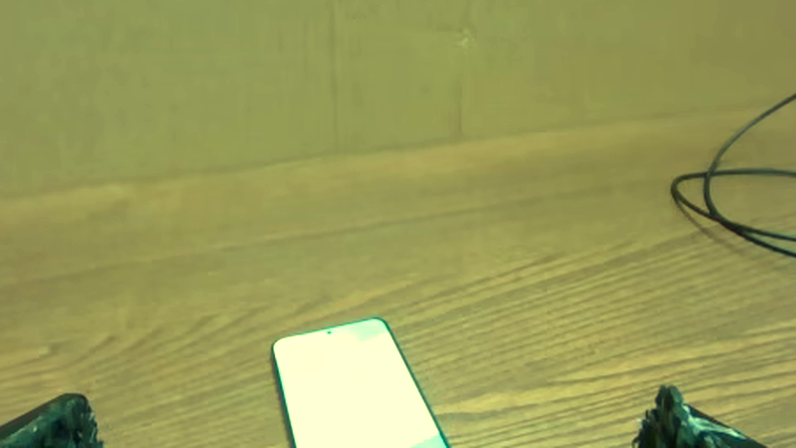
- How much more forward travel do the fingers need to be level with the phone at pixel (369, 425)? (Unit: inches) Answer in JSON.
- {"answer_in": 6.0}
